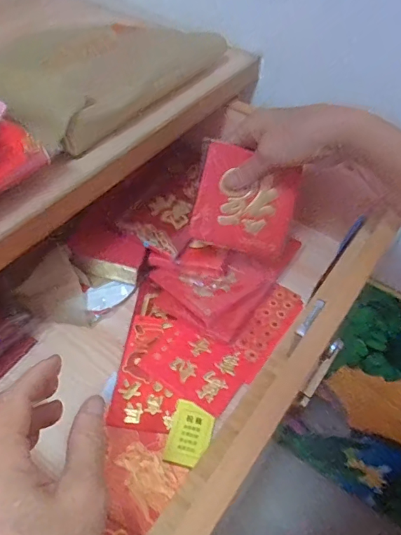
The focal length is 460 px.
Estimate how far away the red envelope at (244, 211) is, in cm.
43.7
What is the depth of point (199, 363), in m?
0.429
